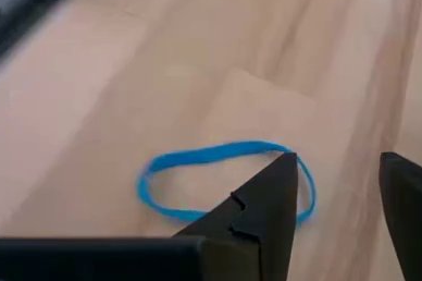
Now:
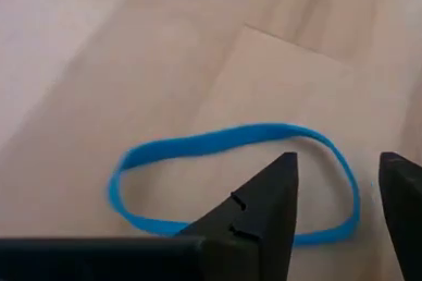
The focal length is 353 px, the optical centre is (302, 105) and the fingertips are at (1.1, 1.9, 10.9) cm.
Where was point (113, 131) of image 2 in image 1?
[137, 145]
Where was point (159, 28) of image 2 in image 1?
[168, 68]
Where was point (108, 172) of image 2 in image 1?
[134, 177]
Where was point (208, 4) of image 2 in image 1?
[204, 51]
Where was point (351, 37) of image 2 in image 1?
[313, 77]
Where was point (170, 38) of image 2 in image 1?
[176, 76]
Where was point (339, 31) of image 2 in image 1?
[304, 72]
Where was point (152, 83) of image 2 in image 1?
[164, 109]
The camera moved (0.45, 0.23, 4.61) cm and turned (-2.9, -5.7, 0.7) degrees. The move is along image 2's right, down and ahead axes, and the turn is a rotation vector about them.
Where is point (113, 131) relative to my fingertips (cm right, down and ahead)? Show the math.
Same point in image 1: (137, 145)
Lens distortion: small
Without the rotation = (137, 145) rotated by (2.9, 5.7, -0.7) degrees = (179, 127)
Shift in x = 179 − 113 = 66 px
Pixels from centre = 179 − 302 = -123 px
Depth = (focal length × move right − pixels from centre × move ahead) ÷ shift = (353 × 0.45 − (-123) × 4.61) ÷ 66 = (158.85 − (-567.03)) ÷ 66 = 725.88 ÷ 66 = 11.0 cm
Right of the camera = (x − centre x) × depth ÷ focal length = (113 − 302) × 11.0 ÷ 353 = -5.9 cm
Down from the camera = (y − centre y) × depth ÷ focal length = (131 − 105) × 11.0 ÷ 353 = 0.8 cm
Offset = (right, down, depth) − fingertips = (-5.9, 0.8, 11.0) − (1.1, 1.9, 10.9) = (-7.0, -1.1, 0.1) cm
Would the fingertips close on that exact spot? no
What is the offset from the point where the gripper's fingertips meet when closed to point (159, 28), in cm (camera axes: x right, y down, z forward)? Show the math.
Same point in image 1: (168, 68)
Lens distortion: small
Without the rotation = (168, 68) rotated by (2.9, 5.7, -0.7) degrees = (206, 53)
Shift in x = 206 − 159 = 47 px
Pixels from centre = 206 − 302 = -96 px
Depth = (focal length × move right − pixels from centre × move ahead) ÷ shift = (353 × 0.45 − (-96) × 4.61) ÷ 47 = (158.85 − (-442.56)) ÷ 47 = 601.41 ÷ 47 = 12.8 cm
Right of the camera = (x − centre x) × depth ÷ focal length = (159 − 302) × 12.8 ÷ 353 = -5.2 cm
Down from the camera = (y − centre y) × depth ÷ focal length = (28 − 105) × 12.8 ÷ 353 = -2.8 cm
Offset = (right, down, depth) − fingertips = (-5.2, -2.8, 12.8) − (1.1, 1.9, 10.9) = (-6.3, -4.7, 1.9) cm
Would the fingertips close on that exact spot? no
